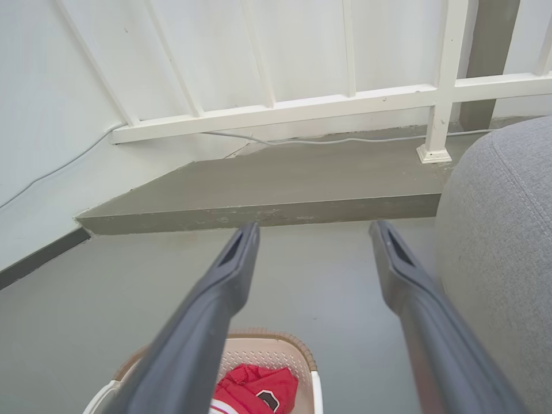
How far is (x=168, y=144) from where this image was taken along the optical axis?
0.894 meters

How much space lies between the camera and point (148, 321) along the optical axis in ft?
2.006

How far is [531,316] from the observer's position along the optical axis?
195mm

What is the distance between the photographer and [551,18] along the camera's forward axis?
0.458 metres

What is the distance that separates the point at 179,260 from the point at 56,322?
296mm

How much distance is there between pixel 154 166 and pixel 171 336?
0.924 m

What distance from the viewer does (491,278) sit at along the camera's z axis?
0.809 ft

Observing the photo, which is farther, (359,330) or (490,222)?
(359,330)

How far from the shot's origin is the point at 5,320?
0.716 metres

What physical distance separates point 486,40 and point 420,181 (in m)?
0.423

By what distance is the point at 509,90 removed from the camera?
1.752 feet

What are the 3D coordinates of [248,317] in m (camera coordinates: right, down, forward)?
(-0.052, 0.215, 0.555)

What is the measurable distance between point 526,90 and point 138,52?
91.7cm

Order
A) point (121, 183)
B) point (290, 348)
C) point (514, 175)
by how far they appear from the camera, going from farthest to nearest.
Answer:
1. point (121, 183)
2. point (290, 348)
3. point (514, 175)

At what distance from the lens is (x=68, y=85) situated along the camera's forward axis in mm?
700

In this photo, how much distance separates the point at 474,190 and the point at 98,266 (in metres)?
0.862

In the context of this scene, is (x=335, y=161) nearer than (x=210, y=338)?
No

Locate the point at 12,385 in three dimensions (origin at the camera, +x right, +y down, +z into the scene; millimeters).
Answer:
(-521, 353, 572)

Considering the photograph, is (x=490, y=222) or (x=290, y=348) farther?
(x=290, y=348)

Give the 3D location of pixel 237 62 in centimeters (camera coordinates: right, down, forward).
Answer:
(-11.3, -43.1, 84.4)

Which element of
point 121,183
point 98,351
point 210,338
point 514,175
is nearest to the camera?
point 210,338

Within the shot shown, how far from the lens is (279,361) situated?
420 mm
